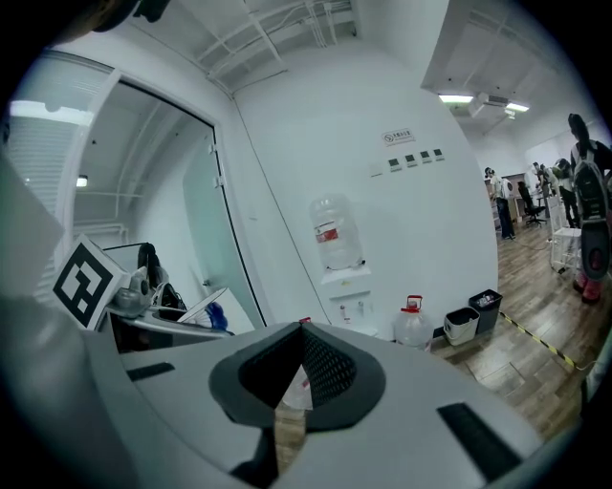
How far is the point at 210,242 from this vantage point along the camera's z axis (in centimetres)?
112.5

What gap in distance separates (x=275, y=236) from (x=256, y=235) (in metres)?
0.153

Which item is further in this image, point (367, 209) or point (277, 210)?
point (277, 210)

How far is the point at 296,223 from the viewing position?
42.80 inches

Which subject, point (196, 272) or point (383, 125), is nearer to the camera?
point (383, 125)

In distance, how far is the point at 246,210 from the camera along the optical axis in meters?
1.056

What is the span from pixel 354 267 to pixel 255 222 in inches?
32.68

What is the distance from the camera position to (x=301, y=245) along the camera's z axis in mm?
1100

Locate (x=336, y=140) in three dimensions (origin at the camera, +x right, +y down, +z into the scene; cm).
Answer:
(23.1, -79.9, 93.7)

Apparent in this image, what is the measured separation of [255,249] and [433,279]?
1372mm

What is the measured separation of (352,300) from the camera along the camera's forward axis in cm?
79.9

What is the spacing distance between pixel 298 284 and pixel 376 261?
621 mm

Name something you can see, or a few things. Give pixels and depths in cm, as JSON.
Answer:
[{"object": "dispenser", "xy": [350, 297], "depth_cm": 79.7}]

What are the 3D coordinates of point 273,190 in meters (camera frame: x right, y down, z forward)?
(-0.261, -0.450, 1.103)

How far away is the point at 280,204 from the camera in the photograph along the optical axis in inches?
43.34

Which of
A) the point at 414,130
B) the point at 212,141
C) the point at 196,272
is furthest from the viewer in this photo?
the point at 196,272

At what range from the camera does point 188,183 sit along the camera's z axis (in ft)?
3.982

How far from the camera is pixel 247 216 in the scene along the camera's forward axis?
105.7cm
